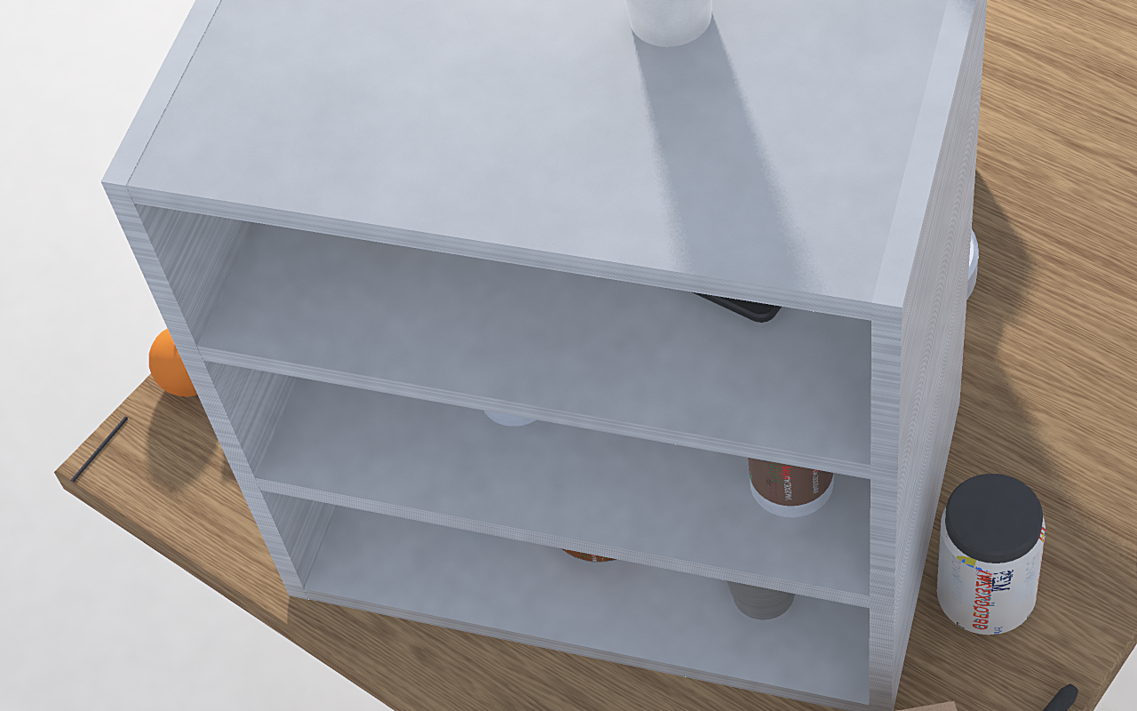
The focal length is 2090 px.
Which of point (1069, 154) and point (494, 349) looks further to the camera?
point (1069, 154)

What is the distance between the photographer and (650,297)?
4.379 feet

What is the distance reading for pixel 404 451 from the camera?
4.865 ft

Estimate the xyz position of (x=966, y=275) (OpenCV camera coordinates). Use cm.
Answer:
(28.9, -5.8, 151.7)

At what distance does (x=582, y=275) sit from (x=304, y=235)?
0.635 feet

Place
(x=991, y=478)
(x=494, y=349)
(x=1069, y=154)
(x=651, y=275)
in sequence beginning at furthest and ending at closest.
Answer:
(x=1069, y=154), (x=991, y=478), (x=494, y=349), (x=651, y=275)

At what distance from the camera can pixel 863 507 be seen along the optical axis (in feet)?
4.638

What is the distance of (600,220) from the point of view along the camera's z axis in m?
1.167

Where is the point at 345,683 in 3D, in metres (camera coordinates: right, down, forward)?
(-0.261, 0.382, 2.439)

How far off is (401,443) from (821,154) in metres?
0.441

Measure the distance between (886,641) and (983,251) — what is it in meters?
0.454

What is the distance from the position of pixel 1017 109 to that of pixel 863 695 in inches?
23.30

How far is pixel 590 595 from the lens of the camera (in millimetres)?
1582

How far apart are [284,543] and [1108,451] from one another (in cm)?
63.7

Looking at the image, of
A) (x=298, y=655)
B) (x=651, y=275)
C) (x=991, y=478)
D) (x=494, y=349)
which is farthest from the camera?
(x=298, y=655)

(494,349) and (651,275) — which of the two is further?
(494,349)

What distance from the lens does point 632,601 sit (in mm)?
1575

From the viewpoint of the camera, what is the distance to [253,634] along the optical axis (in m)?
2.491

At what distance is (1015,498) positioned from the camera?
1471 millimetres

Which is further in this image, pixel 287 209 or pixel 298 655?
pixel 298 655

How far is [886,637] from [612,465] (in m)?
0.221

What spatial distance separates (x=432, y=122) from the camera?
122.5cm

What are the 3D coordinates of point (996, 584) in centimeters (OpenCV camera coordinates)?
(30.2, 16.2, 147.6)
